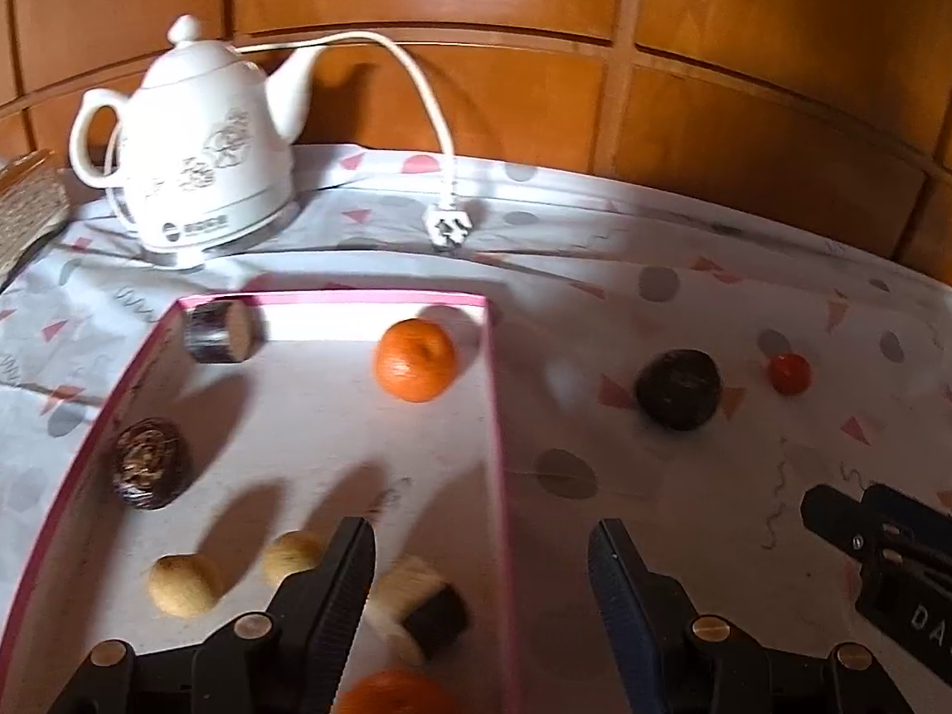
[request] How wide does the hand have to open to take the small orange fruit at x=416, y=356? [inches] Answer in JSON.
[reply] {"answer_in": 1.5}
[request] how far between the small orange fruit at x=416, y=356 and the pink-rimmed shallow cardboard tray at x=297, y=442
[inches] Answer in JSON.
[reply] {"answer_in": 2.7}
[request] camera to the white teapot-shaped kettle distance pls
[inches] Answer in JSON.
[reply] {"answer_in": 11.4}
